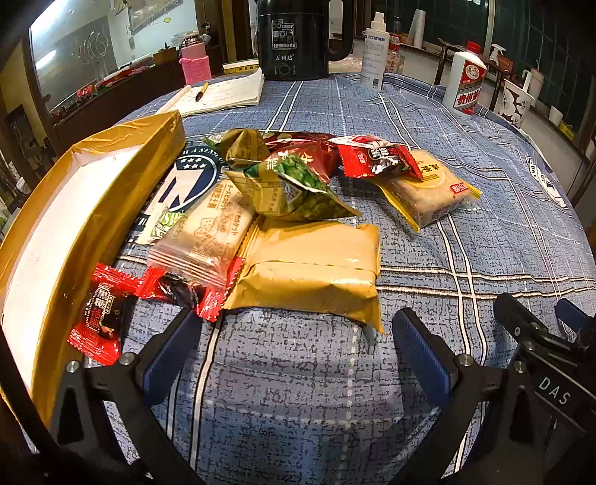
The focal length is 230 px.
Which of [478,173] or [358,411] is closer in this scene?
[358,411]

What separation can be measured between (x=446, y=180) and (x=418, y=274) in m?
0.087

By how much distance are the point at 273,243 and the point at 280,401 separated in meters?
0.075

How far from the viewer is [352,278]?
0.294 ft

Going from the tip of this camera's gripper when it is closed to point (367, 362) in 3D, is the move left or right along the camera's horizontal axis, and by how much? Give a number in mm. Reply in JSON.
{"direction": "right", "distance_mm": 35}

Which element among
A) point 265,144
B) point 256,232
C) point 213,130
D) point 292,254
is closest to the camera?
point 292,254

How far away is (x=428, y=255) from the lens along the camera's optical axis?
0.132 m

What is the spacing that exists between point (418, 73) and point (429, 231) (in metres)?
1.426

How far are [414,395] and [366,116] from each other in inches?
11.87

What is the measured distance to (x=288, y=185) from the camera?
0.323ft

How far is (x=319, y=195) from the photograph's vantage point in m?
0.101

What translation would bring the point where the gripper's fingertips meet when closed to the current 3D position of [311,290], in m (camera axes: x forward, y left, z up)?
(-0.038, -0.007, 0.017)

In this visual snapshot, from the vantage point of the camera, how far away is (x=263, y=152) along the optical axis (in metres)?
0.173

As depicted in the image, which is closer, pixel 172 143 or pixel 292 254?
pixel 292 254

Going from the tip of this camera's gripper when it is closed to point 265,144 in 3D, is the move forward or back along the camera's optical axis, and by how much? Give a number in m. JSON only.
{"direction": "forward", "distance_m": 0.053}

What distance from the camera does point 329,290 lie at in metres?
0.091

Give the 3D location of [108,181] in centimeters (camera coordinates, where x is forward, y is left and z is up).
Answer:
(18.8, 21.1, 7.3)

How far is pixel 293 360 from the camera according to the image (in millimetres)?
98

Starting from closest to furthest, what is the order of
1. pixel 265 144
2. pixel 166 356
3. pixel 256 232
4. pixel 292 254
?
1. pixel 166 356
2. pixel 292 254
3. pixel 256 232
4. pixel 265 144

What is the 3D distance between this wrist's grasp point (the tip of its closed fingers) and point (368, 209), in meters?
0.083

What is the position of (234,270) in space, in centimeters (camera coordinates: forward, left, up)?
(10.9, 3.0, -1.2)

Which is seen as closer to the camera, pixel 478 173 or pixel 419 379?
pixel 419 379

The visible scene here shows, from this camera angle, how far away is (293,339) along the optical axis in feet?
0.341

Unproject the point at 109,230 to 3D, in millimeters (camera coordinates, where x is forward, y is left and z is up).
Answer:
(118, 127, 11)

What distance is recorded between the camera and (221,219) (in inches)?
4.79

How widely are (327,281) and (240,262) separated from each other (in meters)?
0.046

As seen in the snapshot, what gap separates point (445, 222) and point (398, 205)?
0.049 m
